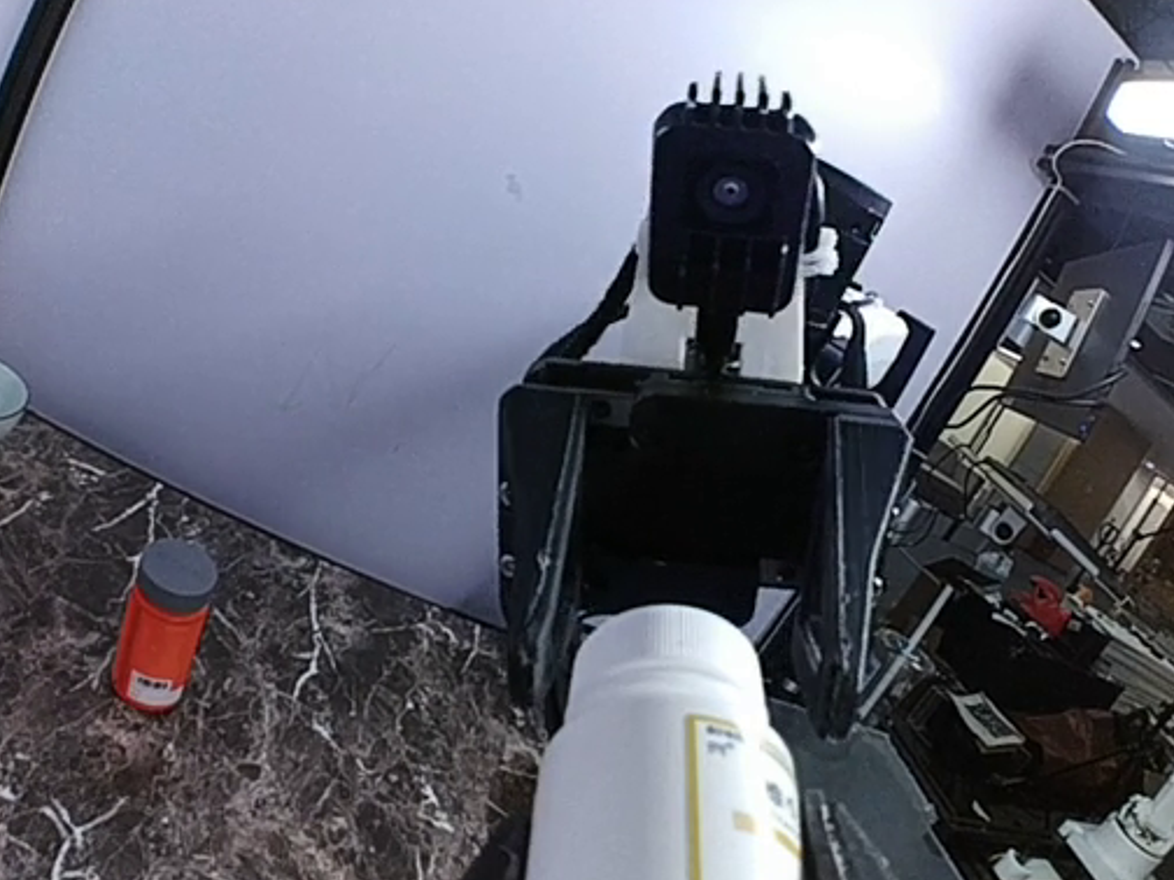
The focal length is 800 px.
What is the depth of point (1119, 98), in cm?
63.8
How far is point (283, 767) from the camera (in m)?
0.463
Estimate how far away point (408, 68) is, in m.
0.644
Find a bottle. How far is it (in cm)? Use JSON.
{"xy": [662, 869], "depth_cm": 6.9}
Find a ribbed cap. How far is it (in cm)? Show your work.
Pixel: (667, 636)
Edges: (573, 663), (755, 655)
Size in pixels = √((755 - 573)² + (663 - 655)²) = 182 px
Real size ≈ 2.5 cm
Depth = focal length × real size / size in pixels = 800 × 2.5 / 182 = 11.0 cm
